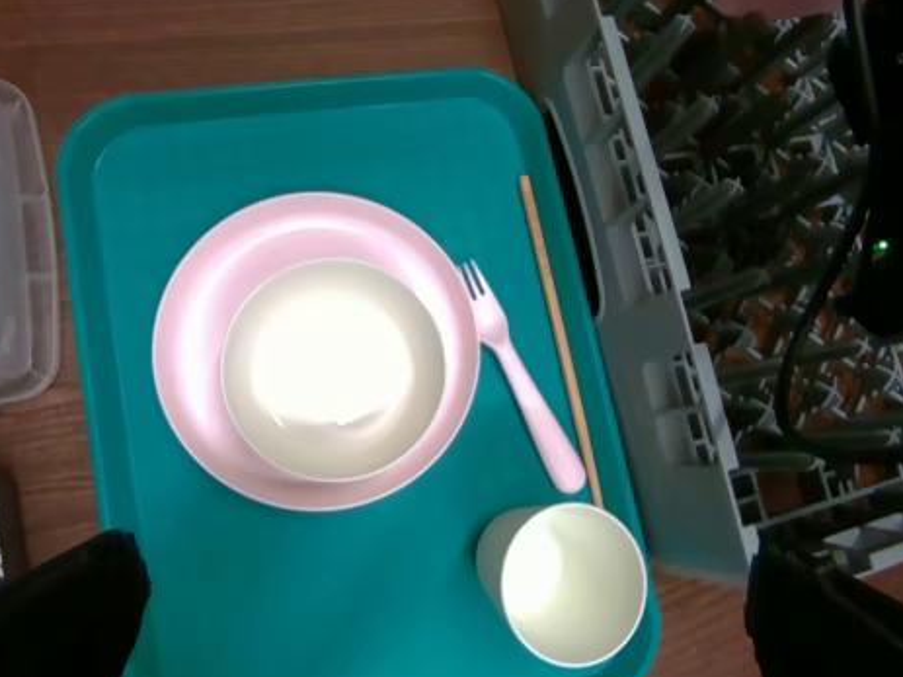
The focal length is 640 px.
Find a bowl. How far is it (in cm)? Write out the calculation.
Pixel: (332, 352)
Endpoints: (221, 370), (445, 370)
Size in pixels = 445 - 221 = 224 px
Real size ≈ 12.6 cm
Depth = focal length * real size / size in pixels = 640 * 12.6 / 224 = 36.0 cm
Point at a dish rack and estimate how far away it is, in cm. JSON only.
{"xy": [712, 160], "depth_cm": 45.0}
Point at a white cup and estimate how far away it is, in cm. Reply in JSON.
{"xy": [560, 564], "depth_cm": 36.9}
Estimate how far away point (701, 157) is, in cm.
45.0
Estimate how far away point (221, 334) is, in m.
0.367
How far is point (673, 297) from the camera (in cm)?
33.5
